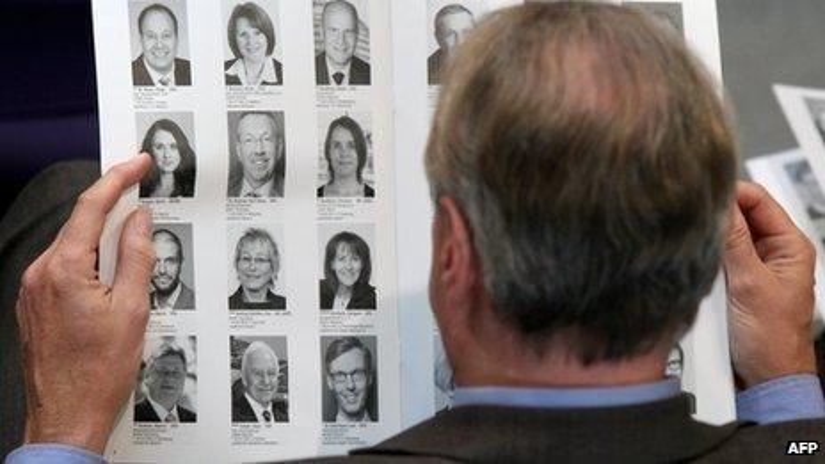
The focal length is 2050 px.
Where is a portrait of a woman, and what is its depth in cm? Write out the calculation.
Pixel: (256, 272)
Endpoints: (256, 228), (256, 308)
Apparent size = 308 - 228 = 80 px
Real size: about 5.6 cm
Distance = focal length * real size / apparent size = 2050 * 5.6 / 80 = 143.5 cm
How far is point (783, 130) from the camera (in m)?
1.734
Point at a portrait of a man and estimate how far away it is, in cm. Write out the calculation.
Pixel: (258, 155)
Endpoints: (255, 196), (260, 112)
Apparent size = sqrt((260 - 255)^2 + (196 - 112)^2) = 84 px
Real size: about 5.8 cm
Distance = focal length * real size / apparent size = 2050 * 5.8 / 84 = 141.5 cm
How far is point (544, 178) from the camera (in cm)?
115.1
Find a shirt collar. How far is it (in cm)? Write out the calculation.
Pixel: (568, 395)
Endpoints: (454, 399), (678, 392)
Apparent size = sqrt((678 - 454)^2 + (399 - 392)^2) = 224 px
Real size: about 13.1 cm
Distance = focal length * real size / apparent size = 2050 * 13.1 / 224 = 119.9 cm
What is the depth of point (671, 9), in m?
1.447
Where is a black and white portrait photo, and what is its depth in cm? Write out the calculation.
Pixel: (258, 379)
Endpoints: (256, 336), (262, 422)
Apparent size = sqrt((262 - 256)^2 + (422 - 336)^2) = 86 px
Real size: about 5.9 cm
Distance = focal length * real size / apparent size = 2050 * 5.9 / 86 = 140.6 cm
